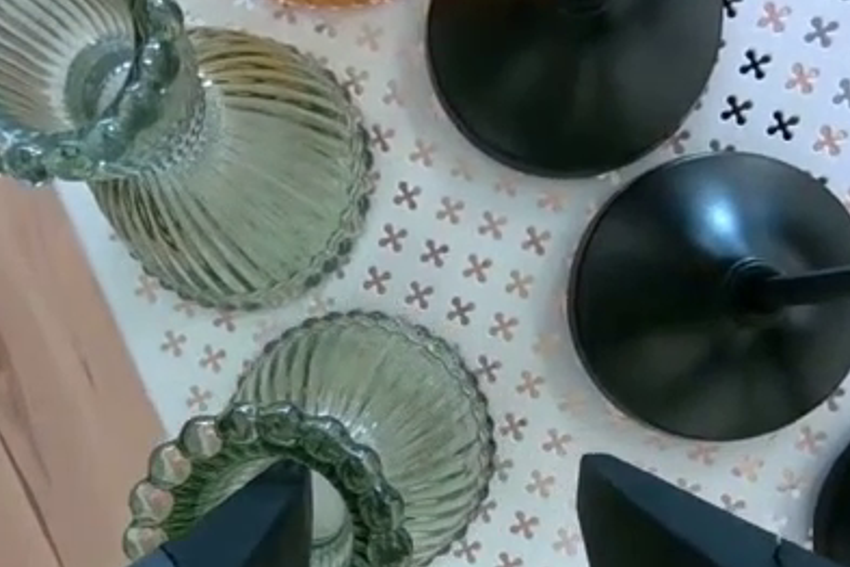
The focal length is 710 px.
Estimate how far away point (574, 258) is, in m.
0.171
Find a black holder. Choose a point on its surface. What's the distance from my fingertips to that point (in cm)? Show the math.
Where the fingertips would meet: at (463, 492), depth ≈ 10.9 cm
Black holder: at (574, 66), depth ≈ 15.6 cm
Forward = object depth - fingertip depth = 15.6 - 10.9 = 4.7 cm
Right of the fingertips ≈ 3.0 cm
Down from the fingertips ≈ -8.7 cm
Straight-line distance = √(forward² + right² + down²) = √(4.7² + 3.0² + (-8.7)²) = 10.3 cm
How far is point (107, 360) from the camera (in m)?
0.335
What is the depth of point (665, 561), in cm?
8.0
